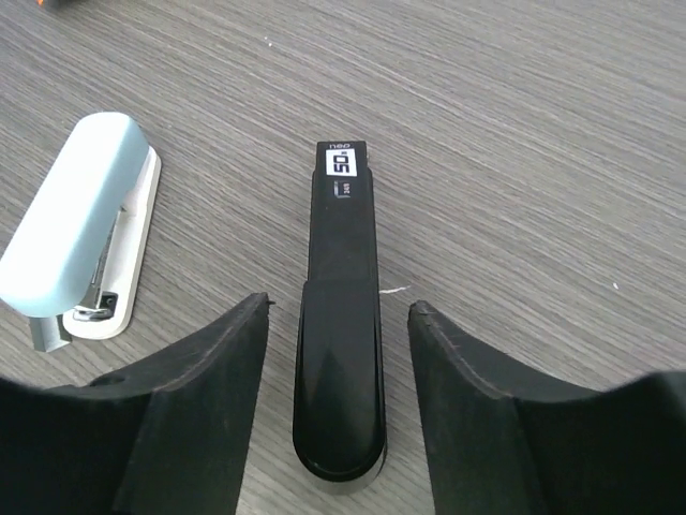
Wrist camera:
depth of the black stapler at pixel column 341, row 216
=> 16.7 centimeters
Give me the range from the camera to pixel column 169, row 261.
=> 21.2 centimeters
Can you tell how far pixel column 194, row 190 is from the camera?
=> 22.7 centimeters
